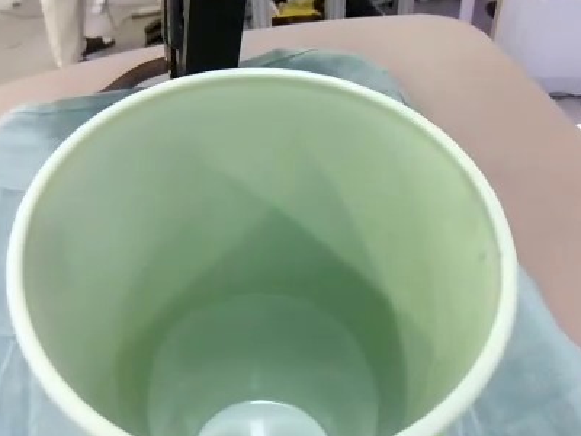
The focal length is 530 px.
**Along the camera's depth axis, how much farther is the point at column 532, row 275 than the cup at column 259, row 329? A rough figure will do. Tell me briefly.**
About 11 centimetres.

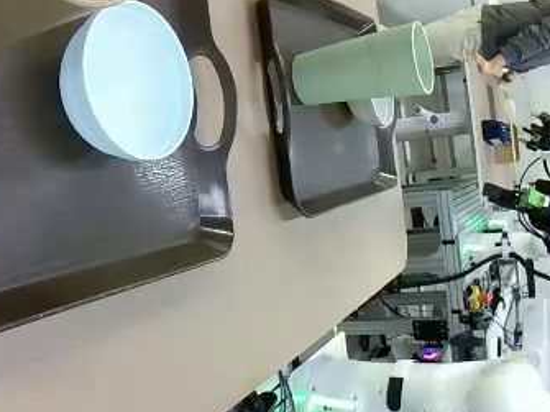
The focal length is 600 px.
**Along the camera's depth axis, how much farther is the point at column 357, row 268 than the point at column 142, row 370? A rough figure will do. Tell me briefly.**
About 41 centimetres.

